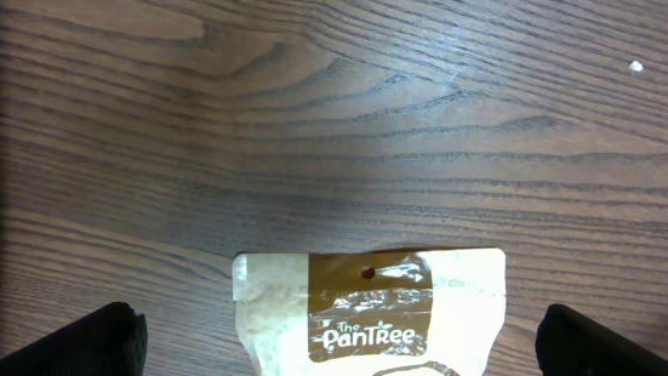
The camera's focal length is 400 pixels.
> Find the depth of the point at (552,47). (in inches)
Estimated at 7.7 inches.
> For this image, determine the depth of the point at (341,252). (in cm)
Roughly 22.5 centimeters.
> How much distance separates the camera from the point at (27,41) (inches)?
7.4 inches.
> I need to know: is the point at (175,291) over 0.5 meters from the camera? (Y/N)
N
